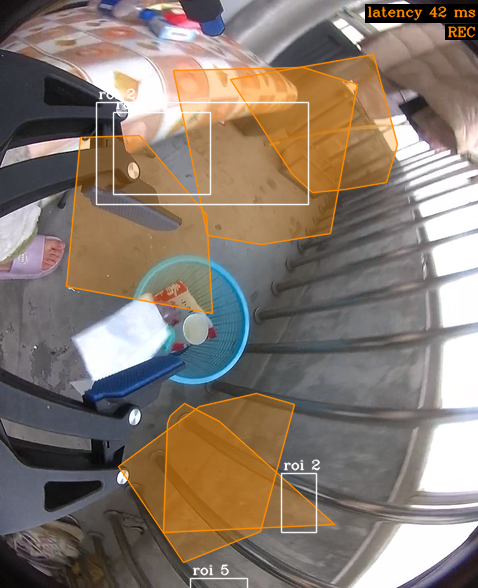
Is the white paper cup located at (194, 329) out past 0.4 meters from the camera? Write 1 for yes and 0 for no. 1
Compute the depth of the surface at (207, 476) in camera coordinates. 0.498 meters
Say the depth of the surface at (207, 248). 0.740 meters
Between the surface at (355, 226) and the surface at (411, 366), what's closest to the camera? The surface at (411, 366)
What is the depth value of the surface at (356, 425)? 0.380 meters
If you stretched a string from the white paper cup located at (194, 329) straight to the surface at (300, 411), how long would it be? 0.304 meters
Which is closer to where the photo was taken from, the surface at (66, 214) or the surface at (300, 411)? The surface at (300, 411)
